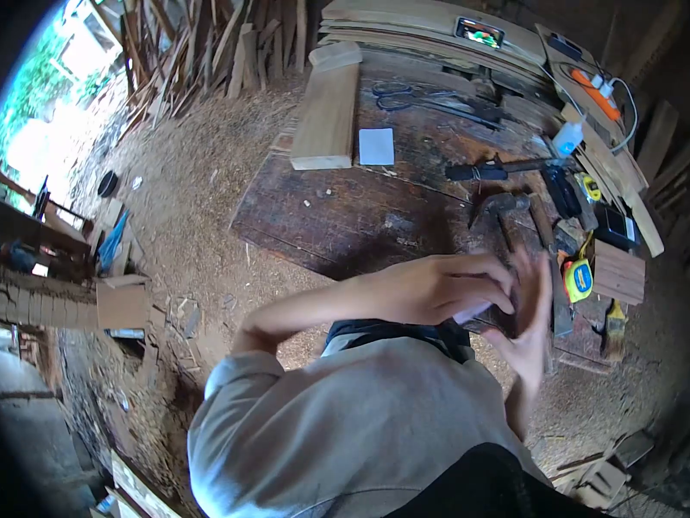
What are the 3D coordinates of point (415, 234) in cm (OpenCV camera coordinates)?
(10.9, -3.9, 40.0)

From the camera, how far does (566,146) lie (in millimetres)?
360

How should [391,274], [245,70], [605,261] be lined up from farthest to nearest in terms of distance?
[245,70], [605,261], [391,274]

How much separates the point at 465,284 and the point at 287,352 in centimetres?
121.5

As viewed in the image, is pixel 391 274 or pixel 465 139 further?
pixel 465 139

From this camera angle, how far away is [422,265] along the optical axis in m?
0.227

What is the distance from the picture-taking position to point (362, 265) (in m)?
0.398

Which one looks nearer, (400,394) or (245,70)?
(400,394)

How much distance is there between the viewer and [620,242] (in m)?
0.304

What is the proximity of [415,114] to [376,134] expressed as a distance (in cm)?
10.1

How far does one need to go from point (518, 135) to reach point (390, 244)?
0.376 metres

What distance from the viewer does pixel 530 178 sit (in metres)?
0.395

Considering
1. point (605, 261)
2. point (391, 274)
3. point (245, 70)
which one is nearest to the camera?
point (391, 274)

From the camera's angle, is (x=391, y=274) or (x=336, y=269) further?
(x=336, y=269)

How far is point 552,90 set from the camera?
53.6 centimetres

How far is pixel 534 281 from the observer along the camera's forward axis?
258 millimetres

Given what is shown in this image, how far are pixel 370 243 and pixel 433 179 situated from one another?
0.510 ft

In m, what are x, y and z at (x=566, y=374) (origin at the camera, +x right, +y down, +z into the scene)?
(1.248, 0.673, 1.000)

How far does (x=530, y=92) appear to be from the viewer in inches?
22.22

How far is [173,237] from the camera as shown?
143.9 centimetres

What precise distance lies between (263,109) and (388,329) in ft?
5.641

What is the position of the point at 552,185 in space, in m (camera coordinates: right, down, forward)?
(0.395, -0.147, 0.378)

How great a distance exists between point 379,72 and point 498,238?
0.457 m
